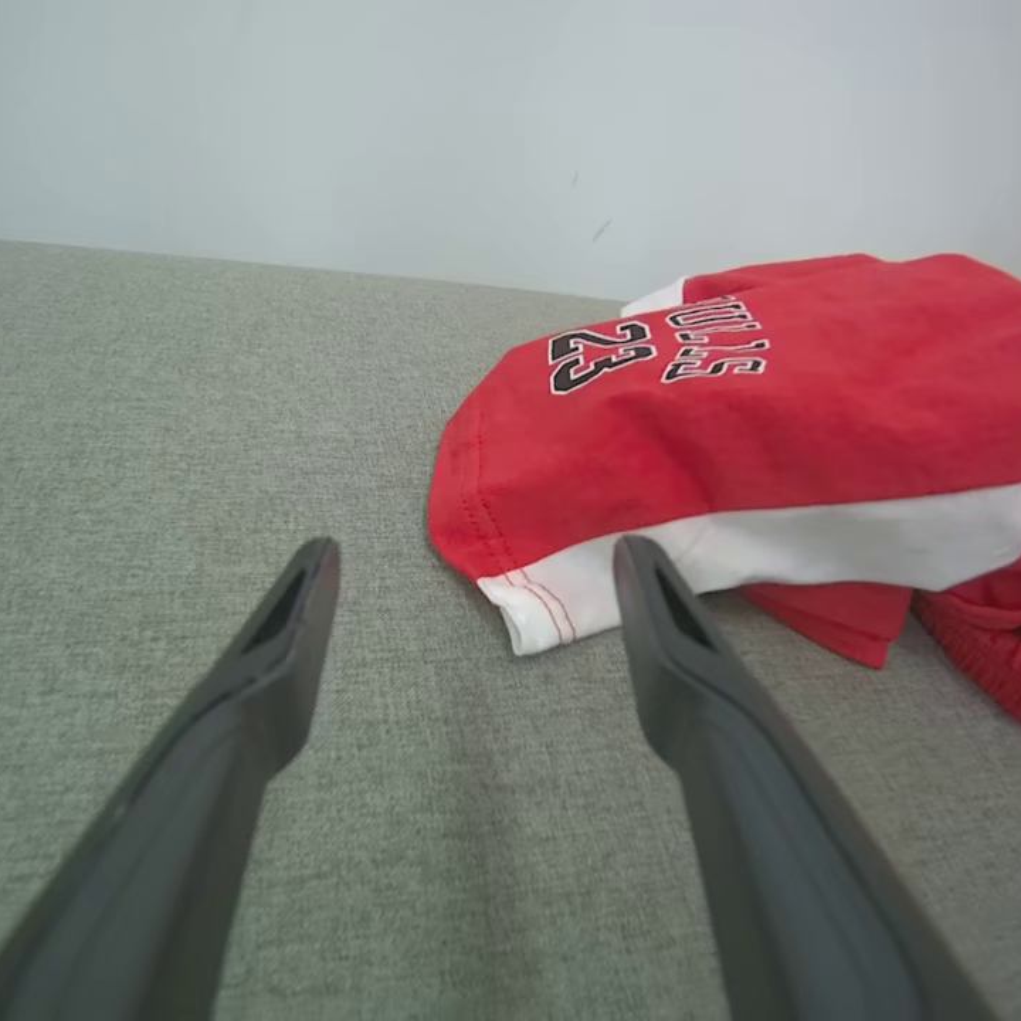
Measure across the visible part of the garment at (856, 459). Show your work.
Physical size ≈ 12.0 cm
Edge pixels: (830, 647), (885, 262)
Size in pixels = √((885 - 830)² + (647 - 262)²) = 389 px
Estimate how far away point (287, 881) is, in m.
0.128
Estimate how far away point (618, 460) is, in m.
0.176
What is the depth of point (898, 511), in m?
0.162
